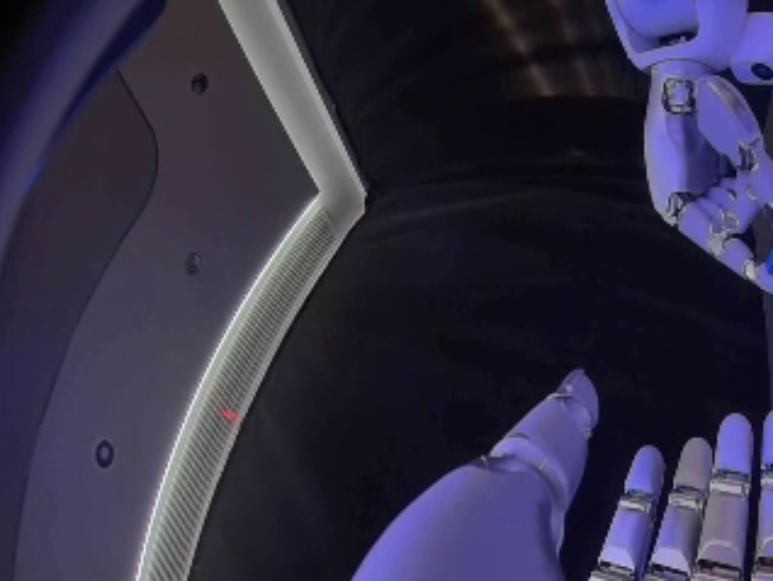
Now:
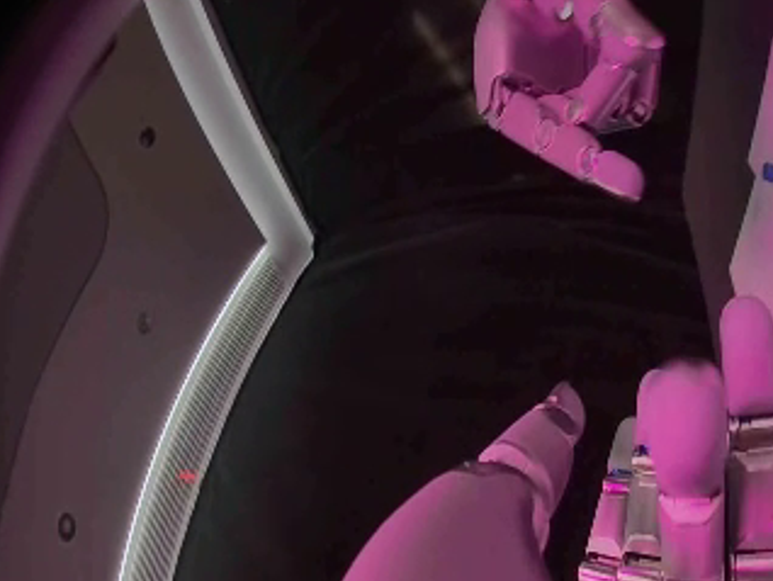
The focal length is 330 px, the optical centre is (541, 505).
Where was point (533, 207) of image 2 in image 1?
[592, 187]
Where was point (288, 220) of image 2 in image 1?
[341, 173]
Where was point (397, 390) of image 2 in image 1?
[441, 356]
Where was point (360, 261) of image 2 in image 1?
[412, 220]
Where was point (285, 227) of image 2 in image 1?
[339, 180]
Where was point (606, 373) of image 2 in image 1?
[651, 369]
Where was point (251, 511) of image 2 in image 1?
[287, 457]
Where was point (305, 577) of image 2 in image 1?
[335, 529]
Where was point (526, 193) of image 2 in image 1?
[585, 171]
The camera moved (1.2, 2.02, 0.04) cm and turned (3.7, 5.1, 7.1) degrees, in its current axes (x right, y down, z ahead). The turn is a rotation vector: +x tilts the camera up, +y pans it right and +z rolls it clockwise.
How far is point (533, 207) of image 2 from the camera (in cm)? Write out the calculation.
Match in image 1: (592, 187)
Lens distortion: too large to triangulate
Estimated depth ≈ 102.8 cm
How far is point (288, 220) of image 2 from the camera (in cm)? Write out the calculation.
Match in image 1: (341, 173)
Lens distortion: too large to triangulate
Estimated depth ≈ 111.8 cm
